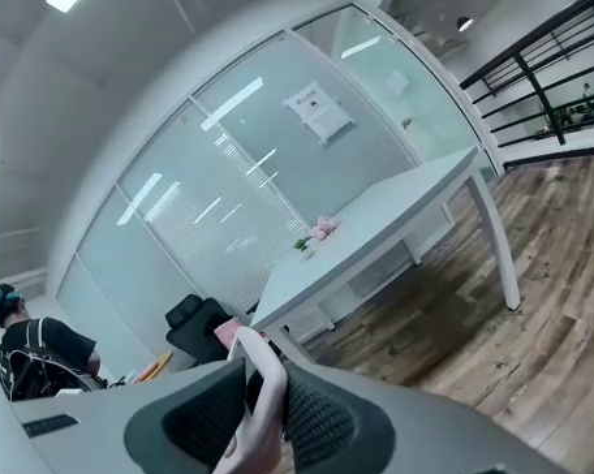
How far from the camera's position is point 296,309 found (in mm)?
624

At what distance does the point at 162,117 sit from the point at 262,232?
1.477 m

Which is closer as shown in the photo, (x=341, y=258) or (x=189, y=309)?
(x=341, y=258)

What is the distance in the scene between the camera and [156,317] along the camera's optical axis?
5.347 feet

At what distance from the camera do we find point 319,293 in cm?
62.1

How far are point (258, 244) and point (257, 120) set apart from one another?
1065 mm

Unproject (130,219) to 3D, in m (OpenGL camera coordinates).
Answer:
(-1.636, 0.228, -1.554)

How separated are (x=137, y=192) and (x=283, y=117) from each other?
1.530 metres

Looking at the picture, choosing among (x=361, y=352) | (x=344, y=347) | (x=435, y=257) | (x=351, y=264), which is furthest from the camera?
(x=435, y=257)

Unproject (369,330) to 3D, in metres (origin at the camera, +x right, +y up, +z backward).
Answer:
(0.562, -0.679, -1.366)

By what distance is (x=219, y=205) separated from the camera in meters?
1.598

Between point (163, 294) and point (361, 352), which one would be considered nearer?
point (361, 352)

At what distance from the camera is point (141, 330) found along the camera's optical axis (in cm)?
162.9

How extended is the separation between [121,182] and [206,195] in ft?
3.300

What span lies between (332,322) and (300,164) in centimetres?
141.4

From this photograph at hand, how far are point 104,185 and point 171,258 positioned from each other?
1.169 metres

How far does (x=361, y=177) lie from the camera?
1.643 m

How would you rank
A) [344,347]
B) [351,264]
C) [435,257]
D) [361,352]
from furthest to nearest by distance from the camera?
[435,257] → [344,347] → [361,352] → [351,264]

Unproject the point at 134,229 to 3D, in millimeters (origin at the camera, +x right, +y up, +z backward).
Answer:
(-1593, 118, -1563)

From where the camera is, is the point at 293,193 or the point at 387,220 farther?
the point at 293,193

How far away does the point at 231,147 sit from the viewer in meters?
1.570

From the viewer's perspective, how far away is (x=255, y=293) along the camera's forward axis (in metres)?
1.666

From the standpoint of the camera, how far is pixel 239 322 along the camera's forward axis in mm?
1313
